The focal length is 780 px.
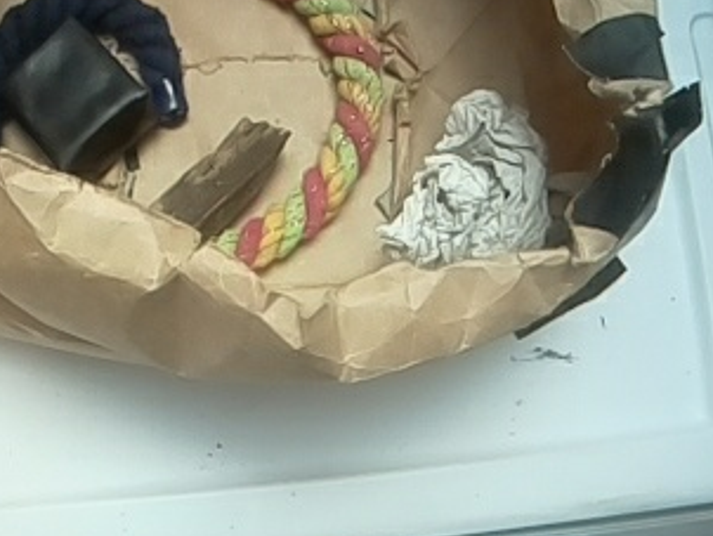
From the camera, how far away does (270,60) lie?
299 mm

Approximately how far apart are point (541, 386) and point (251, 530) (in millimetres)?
115

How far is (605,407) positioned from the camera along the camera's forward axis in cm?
29.7

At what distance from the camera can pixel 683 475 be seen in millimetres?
297

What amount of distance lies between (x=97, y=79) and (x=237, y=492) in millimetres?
152

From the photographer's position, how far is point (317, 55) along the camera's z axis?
301mm

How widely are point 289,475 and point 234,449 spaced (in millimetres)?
21

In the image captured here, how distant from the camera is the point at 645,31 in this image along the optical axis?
20.3 cm

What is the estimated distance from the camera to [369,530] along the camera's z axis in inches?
10.71

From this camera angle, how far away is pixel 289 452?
272 mm

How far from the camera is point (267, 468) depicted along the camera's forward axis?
10.60 inches

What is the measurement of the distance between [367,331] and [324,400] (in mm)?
94

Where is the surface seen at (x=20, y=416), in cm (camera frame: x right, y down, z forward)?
(-11.6, 5.1, 25.5)

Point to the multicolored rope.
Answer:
(322, 5)

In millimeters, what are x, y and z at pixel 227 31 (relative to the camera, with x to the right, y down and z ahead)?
(-47, -89, 297)

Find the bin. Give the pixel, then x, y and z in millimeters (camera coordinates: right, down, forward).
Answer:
(72, 246), at (-65, -6, 174)
